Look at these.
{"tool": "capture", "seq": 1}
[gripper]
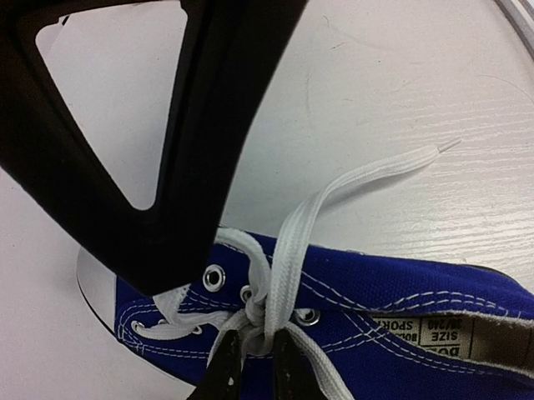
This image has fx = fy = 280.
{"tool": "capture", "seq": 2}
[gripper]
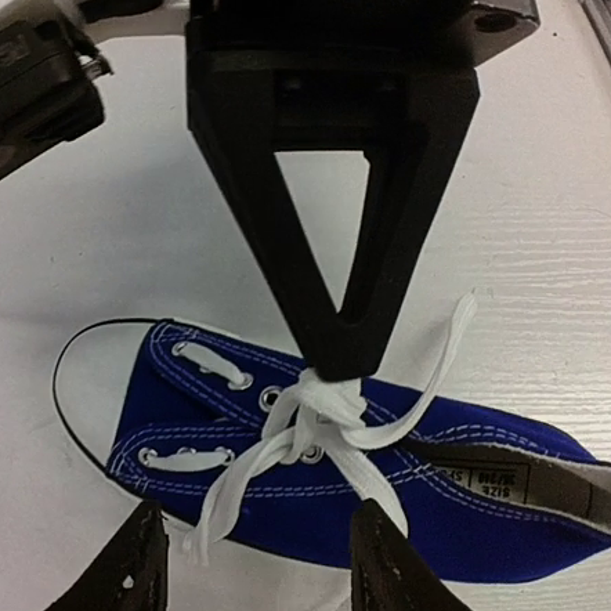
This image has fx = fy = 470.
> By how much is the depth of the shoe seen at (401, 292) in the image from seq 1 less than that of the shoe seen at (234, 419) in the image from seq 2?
10.0 cm
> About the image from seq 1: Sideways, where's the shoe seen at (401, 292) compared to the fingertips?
right: 3.9 cm
